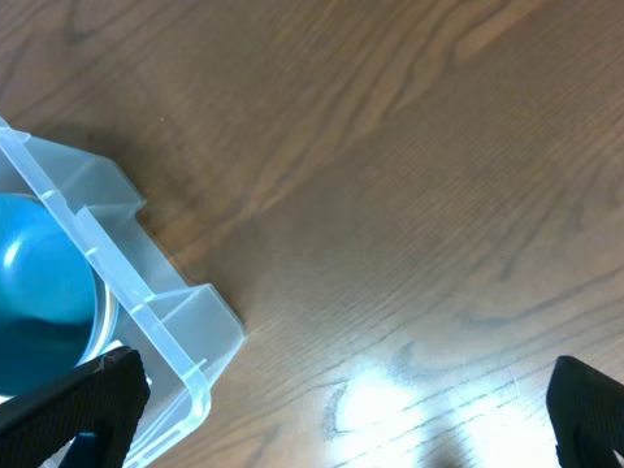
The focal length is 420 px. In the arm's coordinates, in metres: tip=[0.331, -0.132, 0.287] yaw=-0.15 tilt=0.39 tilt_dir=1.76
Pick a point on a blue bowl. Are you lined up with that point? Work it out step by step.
Blue bowl: at (11, 273)
Going straight down, the gripper lands at: (386, 252)
Error right in the image ≈ -0.355 m
Error up in the image ≈ -0.023 m
Image right, in the arm's axes = (cos(yaw), sin(yaw)) = (cos(-0.15), sin(-0.15)) = (0.989, -0.149)
Image up, in the arm's axes = (-sin(yaw), cos(yaw)) = (0.149, 0.989)
Move = error right × image right + error up × image up = -0.355 × (0.989, -0.149) + (-0.023) × (0.149, 0.989) = (-0.355, 0.030) m
Goal = tip + move = (0.331, -0.132) + (-0.355, 0.030) = (-0.024, -0.102) m
Distance to move = √((-0.355)² + 0.030²) = 0.356 m
Lined up (within 0.02 m)? 0.356 ≥ 0.02, so no
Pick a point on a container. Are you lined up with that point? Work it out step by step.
Container: at (178, 324)
Going straight down, the gripper lands at: (386, 252)
Error right in the image ≈ -0.149 m
Error up in the image ≈ -0.046 m
Image right, in the arm's axes = (cos(yaw), sin(yaw)) = (cos(-0.15), sin(-0.15)) = (0.989, -0.149)
Image up, in the arm's axes = (-sin(yaw), cos(yaw)) = (0.149, 0.989)
Move = error right × image right + error up × image up = -0.149 × (0.989, -0.149) + (-0.046) × (0.149, 0.989) = (-0.154, -0.023) m
Goal = tip + move = (0.331, -0.132) + (-0.154, -0.023) = (0.177, -0.155) m
Distance to move = √((-0.154)² + (-0.023)²) = 0.156 m
Lined up (within 0.02 m)? 0.156 ≥ 0.02, so no
